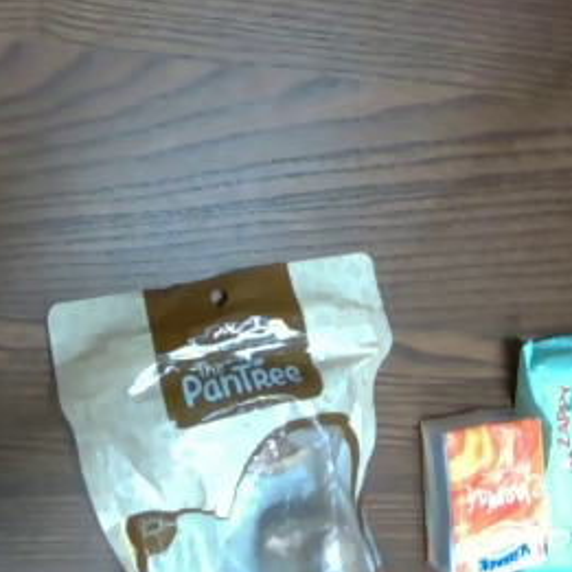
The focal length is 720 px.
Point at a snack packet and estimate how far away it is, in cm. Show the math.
Location: (218, 367)
Endpoints: (93, 504), (365, 469)
Size in pixels = √((365 - 93)² + (504 - 469)²) = 274 px
True size ≈ 12.8 cm
Distance from the camera = focal length · true size / size in pixels = 720 · 12.8 / 274 = 33.6 cm
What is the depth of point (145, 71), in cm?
31.9
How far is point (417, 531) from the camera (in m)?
0.36
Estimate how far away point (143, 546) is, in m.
0.32
